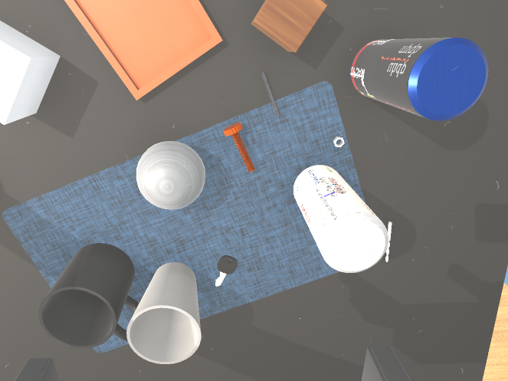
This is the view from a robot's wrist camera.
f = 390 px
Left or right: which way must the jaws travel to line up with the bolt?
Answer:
Right
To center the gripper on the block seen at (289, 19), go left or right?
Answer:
Right
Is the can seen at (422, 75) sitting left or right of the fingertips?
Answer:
Right
